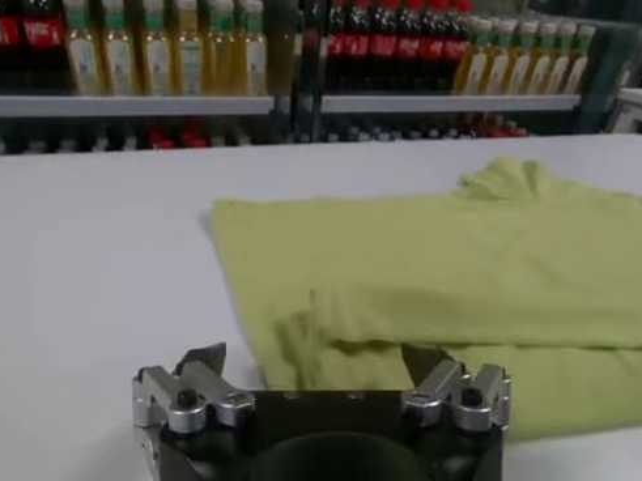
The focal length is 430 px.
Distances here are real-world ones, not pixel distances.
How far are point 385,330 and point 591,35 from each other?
1410mm

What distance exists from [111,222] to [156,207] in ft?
0.14

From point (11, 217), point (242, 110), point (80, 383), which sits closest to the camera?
point (80, 383)

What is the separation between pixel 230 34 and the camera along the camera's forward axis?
0.94 m

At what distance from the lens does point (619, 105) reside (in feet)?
4.17

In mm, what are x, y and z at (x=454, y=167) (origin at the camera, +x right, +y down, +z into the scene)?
(165, -90, 552)

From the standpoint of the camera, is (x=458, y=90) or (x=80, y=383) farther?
(x=458, y=90)

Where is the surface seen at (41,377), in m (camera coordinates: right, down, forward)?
(-0.150, 0.073, 0.218)

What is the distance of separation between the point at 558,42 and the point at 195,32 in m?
1.02

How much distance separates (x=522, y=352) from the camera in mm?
282

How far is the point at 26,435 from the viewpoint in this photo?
0.19m

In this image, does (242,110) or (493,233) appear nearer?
(493,233)

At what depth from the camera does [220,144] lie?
3.785ft

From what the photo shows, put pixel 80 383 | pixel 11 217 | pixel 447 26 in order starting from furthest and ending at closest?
pixel 447 26, pixel 11 217, pixel 80 383

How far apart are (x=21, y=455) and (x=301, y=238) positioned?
9.43 inches

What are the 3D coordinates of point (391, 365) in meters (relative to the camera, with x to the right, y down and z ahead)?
(0.041, 0.074, 0.257)

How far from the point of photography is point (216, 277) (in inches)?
12.15

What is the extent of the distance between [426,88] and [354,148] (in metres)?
0.73

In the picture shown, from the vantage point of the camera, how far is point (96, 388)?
0.22m

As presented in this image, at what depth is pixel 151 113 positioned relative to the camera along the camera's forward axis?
92.5cm

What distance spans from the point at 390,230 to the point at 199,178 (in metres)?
0.20

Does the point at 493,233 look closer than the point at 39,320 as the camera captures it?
No

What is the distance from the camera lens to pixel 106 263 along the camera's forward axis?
0.31 meters
